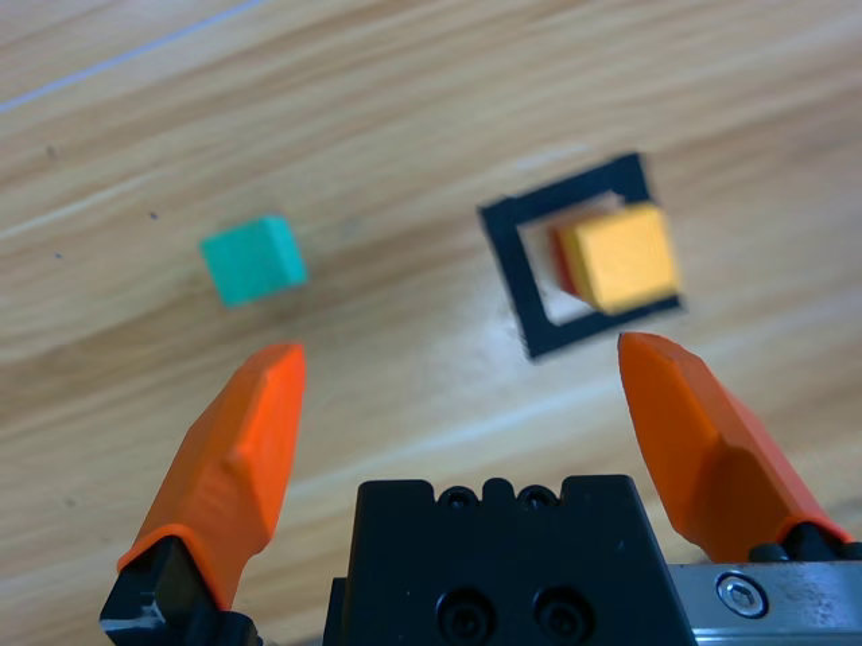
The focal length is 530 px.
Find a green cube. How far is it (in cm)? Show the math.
Location: (252, 261)
Opposite edges: (210, 275), (297, 245)
Apparent size = sqrt((297 - 210)^2 + (275 - 245)^2) = 92 px
Real size: about 5.1 cm
Distance from the camera = focal length * real size / apparent size = 530 * 5.1 / 92 = 29.4 cm
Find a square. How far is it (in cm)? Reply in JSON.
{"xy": [512, 256], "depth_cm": 32.5}
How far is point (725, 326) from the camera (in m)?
0.33
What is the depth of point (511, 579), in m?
0.06
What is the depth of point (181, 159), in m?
0.32
